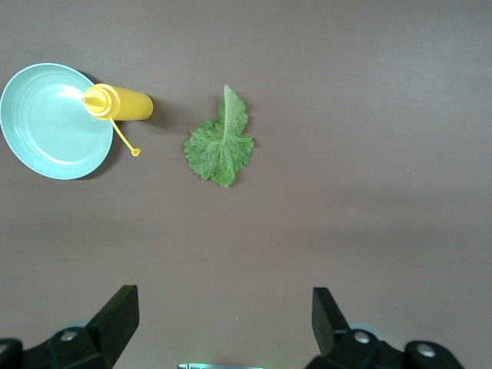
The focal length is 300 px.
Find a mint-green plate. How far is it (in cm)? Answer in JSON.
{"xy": [51, 134], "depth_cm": 53.8}
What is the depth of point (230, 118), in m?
0.50
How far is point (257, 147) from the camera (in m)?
0.54
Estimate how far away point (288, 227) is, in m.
0.57
